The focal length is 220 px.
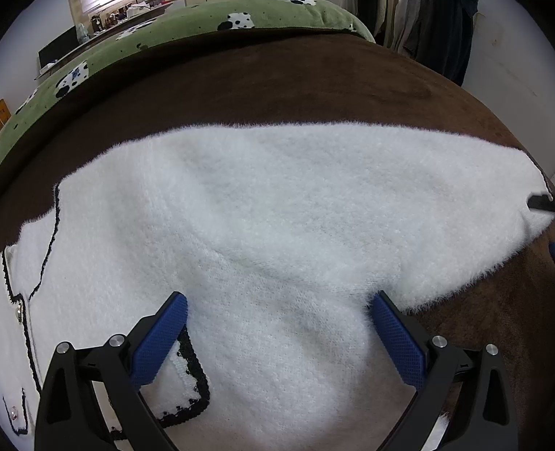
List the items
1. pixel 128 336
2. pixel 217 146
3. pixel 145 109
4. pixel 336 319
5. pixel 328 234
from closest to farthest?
pixel 128 336 → pixel 336 319 → pixel 328 234 → pixel 217 146 → pixel 145 109

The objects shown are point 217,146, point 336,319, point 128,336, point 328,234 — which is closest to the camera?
point 128,336

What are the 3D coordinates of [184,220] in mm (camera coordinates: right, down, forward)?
(-55, -3, 124)

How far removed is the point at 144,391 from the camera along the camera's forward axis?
3.01 inches

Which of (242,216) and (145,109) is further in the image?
(145,109)

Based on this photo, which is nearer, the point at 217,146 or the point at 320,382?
the point at 320,382

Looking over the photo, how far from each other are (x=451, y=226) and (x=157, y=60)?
53.4 cm

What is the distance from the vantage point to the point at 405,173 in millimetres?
149

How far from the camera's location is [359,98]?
0.23 m

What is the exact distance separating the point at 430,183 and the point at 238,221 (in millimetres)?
147

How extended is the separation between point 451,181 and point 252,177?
165mm

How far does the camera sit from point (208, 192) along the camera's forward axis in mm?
136

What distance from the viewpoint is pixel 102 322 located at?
0.09 m

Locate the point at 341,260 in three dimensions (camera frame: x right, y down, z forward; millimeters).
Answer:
(34, 18, 113)

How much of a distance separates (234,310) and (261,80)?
0.29 m

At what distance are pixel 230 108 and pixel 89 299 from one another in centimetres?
22.6

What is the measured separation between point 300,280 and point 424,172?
0.14 metres

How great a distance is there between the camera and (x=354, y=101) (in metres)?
0.23

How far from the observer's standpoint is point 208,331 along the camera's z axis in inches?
3.82

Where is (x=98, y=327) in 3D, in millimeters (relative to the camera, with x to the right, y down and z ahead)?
(-108, 61, 92)

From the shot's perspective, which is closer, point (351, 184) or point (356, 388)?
point (356, 388)

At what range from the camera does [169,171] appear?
0.14m

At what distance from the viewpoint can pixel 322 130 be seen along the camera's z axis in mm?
177
